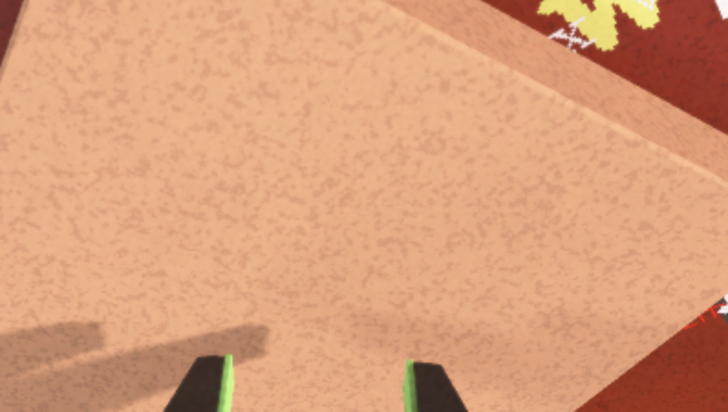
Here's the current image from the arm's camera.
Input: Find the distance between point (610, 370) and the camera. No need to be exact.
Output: 17 cm
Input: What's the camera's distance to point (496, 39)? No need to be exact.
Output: 13 cm
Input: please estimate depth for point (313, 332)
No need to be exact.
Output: 16 cm
